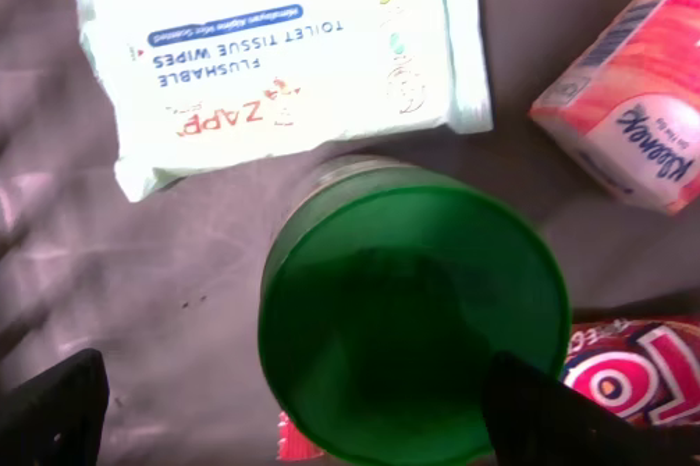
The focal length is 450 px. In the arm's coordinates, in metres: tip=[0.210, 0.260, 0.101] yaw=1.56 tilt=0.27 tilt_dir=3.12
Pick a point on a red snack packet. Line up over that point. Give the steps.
Red snack packet: pixel (647, 366)
Going straight down, the gripper lands at: (287, 375)
Gap right in the picture ≈ 0.126 m
Gap up in the picture ≈ -0.028 m
Picture right, in the arm's axes = (cos(yaw), sin(yaw)) = (cos(1.56), sin(1.56)) = (0.011, 1.000)
Picture up, in the arm's axes = (-sin(yaw), cos(yaw)) = (-1.000, 0.011)
Move = gap right · picture right + gap up · picture up = 0.126 · (0.011, 1.000) + (-0.028) · (-1.000, 0.011) = (0.029, 0.126) m
Target = tip + move = (0.210, 0.260) + (0.029, 0.126) = (0.239, 0.386) m
Length of the move = √(0.029² + 0.126²) = 0.129 m
Already lined up (within 0.02 m)? 0.129 ≥ 0.02, so no
